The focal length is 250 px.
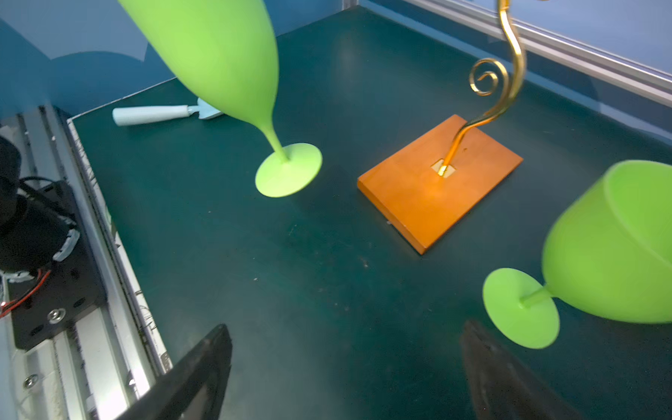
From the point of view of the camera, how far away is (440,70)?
19.68 inches

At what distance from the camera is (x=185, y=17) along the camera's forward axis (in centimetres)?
14.1

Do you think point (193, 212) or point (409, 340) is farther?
point (193, 212)

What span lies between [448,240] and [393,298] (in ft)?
0.324

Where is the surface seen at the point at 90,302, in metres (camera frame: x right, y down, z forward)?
(-0.251, 0.088, 0.271)

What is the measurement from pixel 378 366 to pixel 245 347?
0.129 meters

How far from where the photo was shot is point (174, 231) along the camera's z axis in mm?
321

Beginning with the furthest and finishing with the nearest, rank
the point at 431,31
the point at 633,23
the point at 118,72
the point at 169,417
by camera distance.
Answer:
1. the point at 431,31
2. the point at 118,72
3. the point at 633,23
4. the point at 169,417

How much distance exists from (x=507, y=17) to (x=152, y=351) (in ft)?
1.417

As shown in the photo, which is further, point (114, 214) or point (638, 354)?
point (114, 214)

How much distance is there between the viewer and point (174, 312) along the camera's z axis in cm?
27.4

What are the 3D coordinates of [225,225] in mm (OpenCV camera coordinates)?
(-139, 17, 324)

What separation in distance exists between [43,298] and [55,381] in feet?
0.267

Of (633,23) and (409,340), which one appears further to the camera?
(633,23)

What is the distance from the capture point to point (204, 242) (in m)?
0.313

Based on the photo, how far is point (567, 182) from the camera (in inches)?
13.93

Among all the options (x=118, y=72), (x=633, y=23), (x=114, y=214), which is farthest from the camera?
(x=118, y=72)

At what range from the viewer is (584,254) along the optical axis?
162mm

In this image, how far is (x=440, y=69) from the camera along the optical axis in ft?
1.647

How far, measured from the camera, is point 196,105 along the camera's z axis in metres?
0.450

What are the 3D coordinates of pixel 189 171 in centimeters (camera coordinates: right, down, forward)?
(-21.4, -5.5, 37.0)

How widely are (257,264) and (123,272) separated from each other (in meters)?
0.151

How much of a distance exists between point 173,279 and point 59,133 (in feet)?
1.150
